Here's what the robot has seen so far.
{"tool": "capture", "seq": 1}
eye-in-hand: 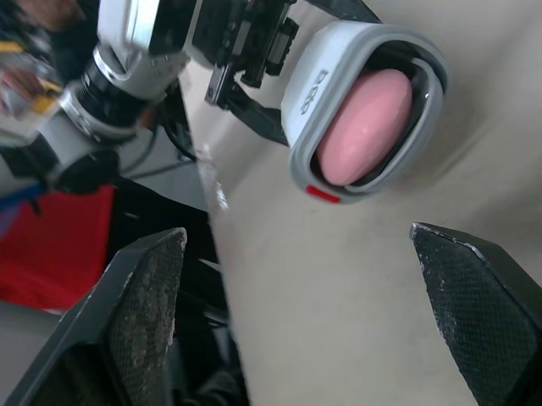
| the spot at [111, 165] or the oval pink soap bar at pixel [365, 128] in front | oval pink soap bar at pixel [365, 128] |
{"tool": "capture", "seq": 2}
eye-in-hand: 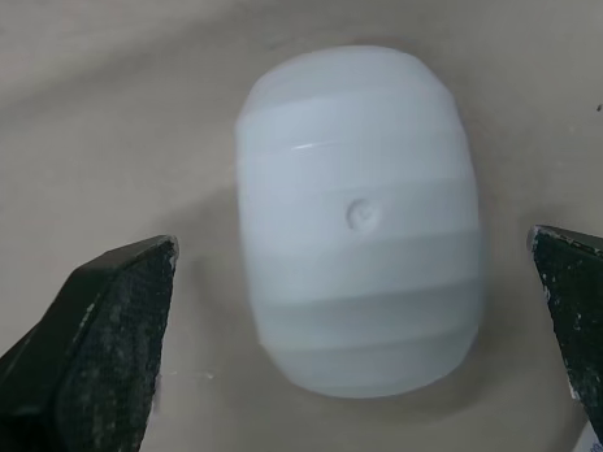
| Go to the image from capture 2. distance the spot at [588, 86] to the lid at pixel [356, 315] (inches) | 2.6 |
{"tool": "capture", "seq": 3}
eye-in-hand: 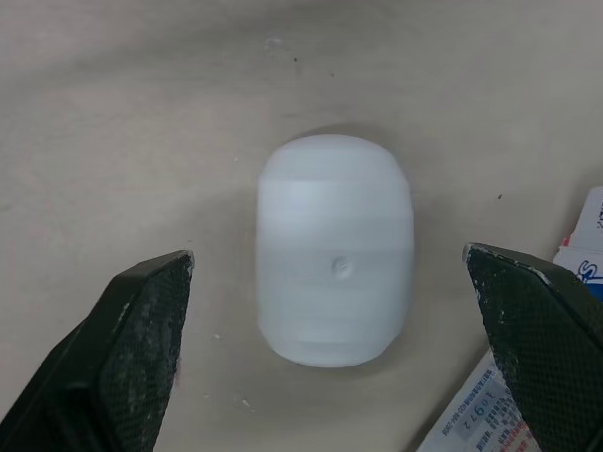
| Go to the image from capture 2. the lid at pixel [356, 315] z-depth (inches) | 3.1 |
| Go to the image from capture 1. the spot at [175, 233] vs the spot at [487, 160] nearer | spot at [175, 233] |
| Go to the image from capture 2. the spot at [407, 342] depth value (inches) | 3.2 |
